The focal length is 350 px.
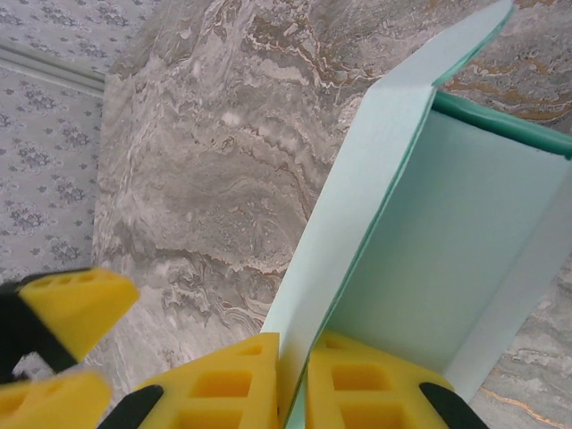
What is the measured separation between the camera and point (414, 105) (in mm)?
66

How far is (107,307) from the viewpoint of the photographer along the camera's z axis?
0.212 meters

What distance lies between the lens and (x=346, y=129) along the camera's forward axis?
232 millimetres

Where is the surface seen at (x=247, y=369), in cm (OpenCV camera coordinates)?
(-0.8, 3.1, 7.0)

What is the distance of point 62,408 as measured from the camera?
0.409 feet

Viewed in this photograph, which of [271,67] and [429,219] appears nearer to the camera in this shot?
[429,219]

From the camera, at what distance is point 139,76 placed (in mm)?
542

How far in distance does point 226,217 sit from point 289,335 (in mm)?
246

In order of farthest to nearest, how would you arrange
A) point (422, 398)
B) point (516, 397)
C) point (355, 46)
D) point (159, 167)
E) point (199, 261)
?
point (159, 167) → point (199, 261) → point (355, 46) → point (516, 397) → point (422, 398)

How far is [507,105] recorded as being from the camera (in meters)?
0.163

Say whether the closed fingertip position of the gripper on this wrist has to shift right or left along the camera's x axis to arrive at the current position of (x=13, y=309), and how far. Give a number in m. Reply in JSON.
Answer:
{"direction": "left", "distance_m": 0.159}

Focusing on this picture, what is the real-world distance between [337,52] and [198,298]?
253mm

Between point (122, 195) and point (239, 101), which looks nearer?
point (239, 101)

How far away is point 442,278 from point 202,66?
38.7 centimetres

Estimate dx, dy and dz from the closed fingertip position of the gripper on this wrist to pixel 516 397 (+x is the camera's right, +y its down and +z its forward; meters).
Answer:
(0.097, 0.043, 0.055)

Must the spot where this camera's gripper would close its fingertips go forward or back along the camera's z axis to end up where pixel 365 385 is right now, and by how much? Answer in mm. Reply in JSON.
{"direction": "back", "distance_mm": 21}

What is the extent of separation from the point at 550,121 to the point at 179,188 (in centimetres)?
34.7

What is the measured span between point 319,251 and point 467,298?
35 millimetres

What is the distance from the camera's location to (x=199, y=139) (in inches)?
14.86

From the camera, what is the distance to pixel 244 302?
0.292 metres

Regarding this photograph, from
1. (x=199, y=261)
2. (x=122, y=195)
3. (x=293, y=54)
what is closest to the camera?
(x=293, y=54)

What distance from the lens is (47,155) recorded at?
0.661 m

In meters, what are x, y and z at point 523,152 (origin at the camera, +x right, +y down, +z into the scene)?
(0.047, -0.012, 0.068)

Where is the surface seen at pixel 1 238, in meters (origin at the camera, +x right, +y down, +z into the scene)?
(-0.492, 0.040, 0.594)

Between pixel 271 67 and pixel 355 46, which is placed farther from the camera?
pixel 271 67

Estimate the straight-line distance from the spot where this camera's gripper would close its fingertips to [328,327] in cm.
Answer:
1.6

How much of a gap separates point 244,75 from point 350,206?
0.287 metres
